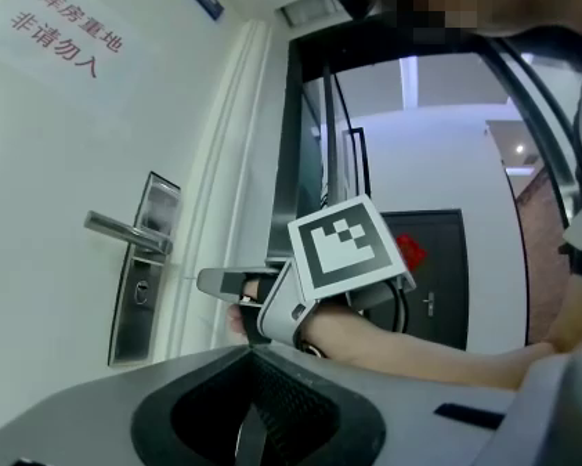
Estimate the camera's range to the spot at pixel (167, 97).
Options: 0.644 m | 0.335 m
0.335 m
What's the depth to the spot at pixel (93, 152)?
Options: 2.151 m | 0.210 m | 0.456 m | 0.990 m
0.210 m
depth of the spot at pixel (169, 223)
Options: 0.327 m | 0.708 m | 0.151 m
0.327 m
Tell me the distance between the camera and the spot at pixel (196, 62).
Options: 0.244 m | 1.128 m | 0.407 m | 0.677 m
0.407 m
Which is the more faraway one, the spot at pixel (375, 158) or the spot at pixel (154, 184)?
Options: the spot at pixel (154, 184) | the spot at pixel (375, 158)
the spot at pixel (375, 158)
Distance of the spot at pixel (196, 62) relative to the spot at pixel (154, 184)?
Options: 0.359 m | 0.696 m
0.359 m
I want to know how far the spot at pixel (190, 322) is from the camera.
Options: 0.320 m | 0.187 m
0.320 m
